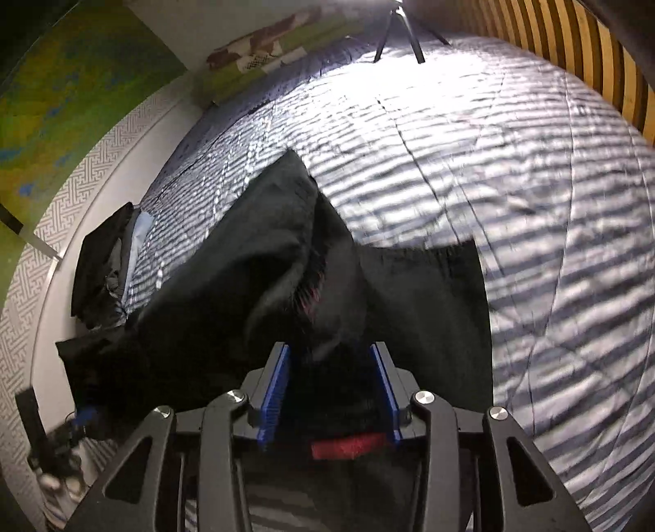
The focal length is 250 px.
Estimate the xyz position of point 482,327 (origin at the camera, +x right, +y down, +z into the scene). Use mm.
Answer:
(95, 27, 133)

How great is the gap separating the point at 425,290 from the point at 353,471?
5.01 inches

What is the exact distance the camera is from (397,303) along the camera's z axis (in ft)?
0.520

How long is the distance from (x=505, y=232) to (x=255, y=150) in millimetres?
414

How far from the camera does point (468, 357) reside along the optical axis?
129 millimetres

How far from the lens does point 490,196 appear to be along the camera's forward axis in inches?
6.51

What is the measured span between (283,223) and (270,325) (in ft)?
0.195

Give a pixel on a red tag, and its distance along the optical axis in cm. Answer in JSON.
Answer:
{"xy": [348, 446], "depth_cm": 13.6}

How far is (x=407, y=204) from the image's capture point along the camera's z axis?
20.0 centimetres

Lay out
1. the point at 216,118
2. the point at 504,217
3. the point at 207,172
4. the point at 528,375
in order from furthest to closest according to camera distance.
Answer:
the point at 216,118 → the point at 207,172 → the point at 504,217 → the point at 528,375

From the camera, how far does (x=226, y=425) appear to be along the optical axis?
0.061 m

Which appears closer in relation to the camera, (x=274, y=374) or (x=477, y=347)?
(x=274, y=374)

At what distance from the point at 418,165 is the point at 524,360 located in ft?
0.628

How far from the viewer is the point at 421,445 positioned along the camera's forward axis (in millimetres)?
60

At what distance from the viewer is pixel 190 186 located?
499mm

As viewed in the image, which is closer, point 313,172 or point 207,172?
point 313,172

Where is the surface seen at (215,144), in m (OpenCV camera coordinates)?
(-0.310, -0.386, 0.570)

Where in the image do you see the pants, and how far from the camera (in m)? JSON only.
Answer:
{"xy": [254, 262], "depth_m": 0.134}

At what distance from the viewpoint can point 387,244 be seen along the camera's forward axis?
0.193 m

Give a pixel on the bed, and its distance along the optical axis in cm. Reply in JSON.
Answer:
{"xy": [532, 204], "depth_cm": 14.4}
